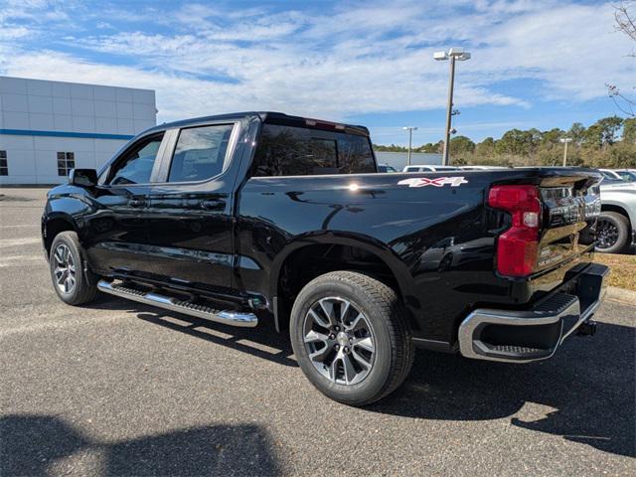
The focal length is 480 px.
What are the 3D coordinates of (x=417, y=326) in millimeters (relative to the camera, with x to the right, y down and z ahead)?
(611, 538, 2910)

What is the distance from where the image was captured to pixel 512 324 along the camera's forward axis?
254 centimetres

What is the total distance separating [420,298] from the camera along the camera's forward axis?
9.32 ft

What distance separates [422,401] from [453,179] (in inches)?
60.0

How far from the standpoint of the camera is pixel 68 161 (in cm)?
3684

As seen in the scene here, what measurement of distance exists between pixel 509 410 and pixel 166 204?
3113mm

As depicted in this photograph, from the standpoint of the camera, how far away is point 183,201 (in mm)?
3998

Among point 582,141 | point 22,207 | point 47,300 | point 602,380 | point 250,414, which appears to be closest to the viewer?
point 250,414

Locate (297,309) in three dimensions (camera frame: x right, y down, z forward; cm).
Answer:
(-14, 50, 332)

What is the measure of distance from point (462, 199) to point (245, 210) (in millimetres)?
1633

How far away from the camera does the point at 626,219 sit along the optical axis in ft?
28.2

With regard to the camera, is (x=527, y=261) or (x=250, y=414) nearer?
(x=527, y=261)

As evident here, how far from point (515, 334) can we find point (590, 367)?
165cm

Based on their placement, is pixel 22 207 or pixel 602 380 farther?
pixel 22 207

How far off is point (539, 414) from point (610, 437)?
0.40 metres

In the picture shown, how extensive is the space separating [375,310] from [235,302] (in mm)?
1361

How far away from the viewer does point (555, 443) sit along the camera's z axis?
8.91 ft

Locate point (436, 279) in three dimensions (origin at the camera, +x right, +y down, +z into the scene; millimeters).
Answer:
(689, 239, 2758)

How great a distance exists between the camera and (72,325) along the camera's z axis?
4.67 meters

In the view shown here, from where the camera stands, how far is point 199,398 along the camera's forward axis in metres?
3.20

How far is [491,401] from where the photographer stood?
3.22 m

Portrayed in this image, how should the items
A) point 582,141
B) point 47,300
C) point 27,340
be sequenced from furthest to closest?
point 582,141 > point 47,300 > point 27,340

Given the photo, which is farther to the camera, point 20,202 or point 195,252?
point 20,202
